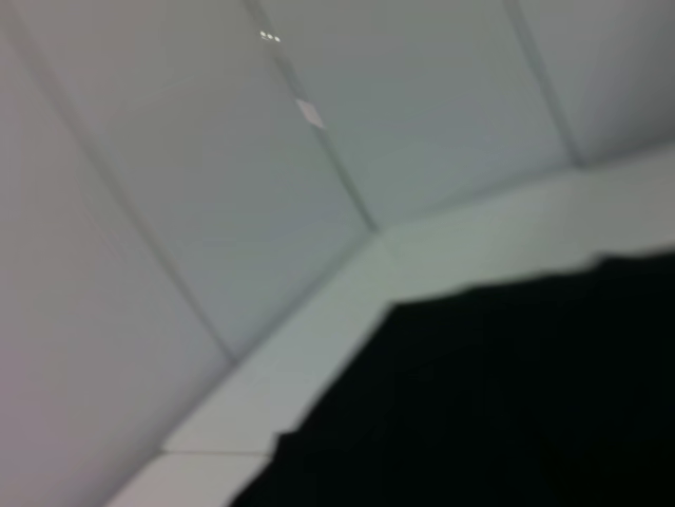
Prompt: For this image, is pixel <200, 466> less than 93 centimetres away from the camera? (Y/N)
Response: Y

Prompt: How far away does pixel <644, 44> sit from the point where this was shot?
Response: 85.7 centimetres

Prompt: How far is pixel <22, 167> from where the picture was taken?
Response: 85.5 centimetres

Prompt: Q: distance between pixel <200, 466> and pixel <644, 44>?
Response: 77.2 centimetres

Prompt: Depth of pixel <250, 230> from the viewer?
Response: 108.1 centimetres

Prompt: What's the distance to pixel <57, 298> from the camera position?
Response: 86.2 centimetres

